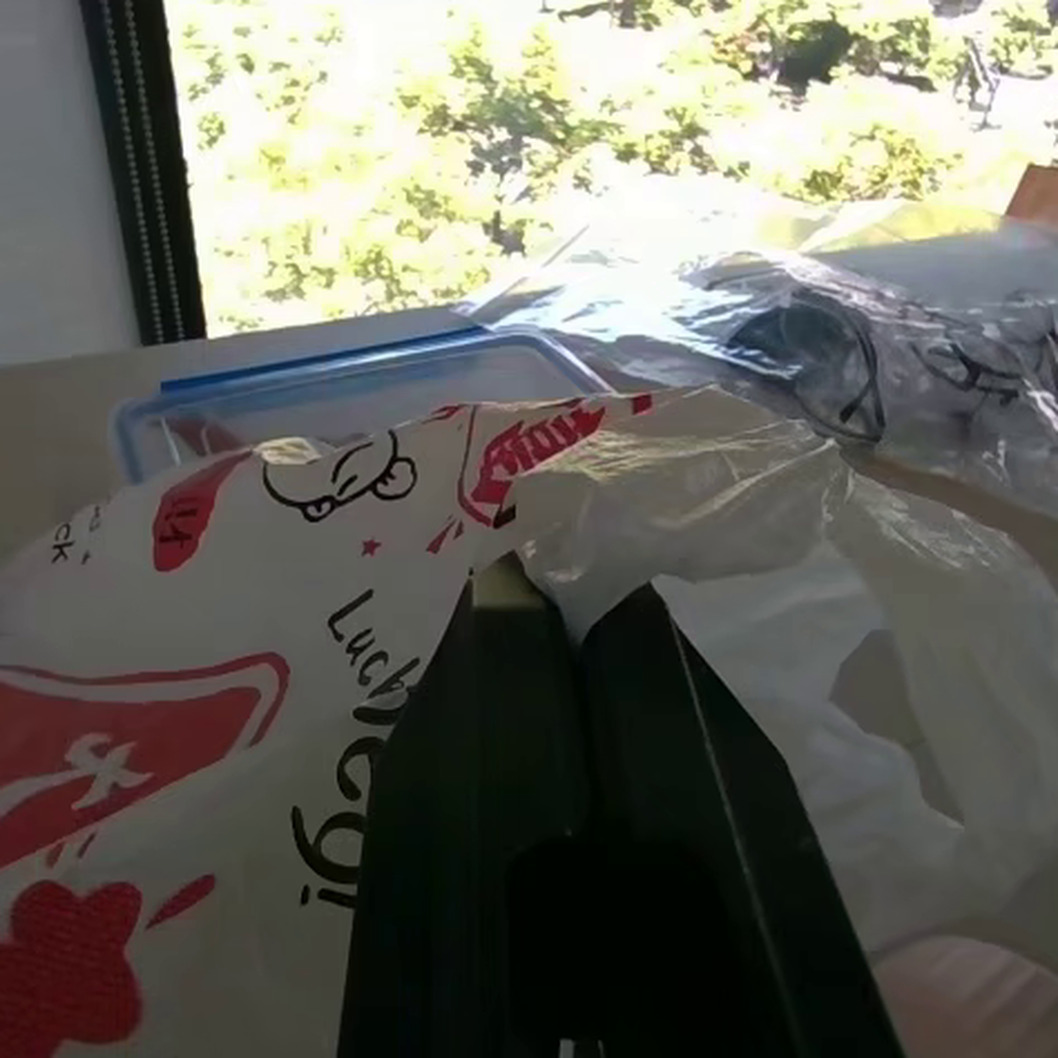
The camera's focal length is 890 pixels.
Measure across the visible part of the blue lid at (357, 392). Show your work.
Actual span ≈ 21.3 cm
Edges: (118, 437), (568, 354)
Apparent span = √((568 − 118)² + (437 − 354)²) = 458 px
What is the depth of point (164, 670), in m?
0.141
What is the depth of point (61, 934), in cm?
10.7
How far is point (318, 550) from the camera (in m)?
0.139
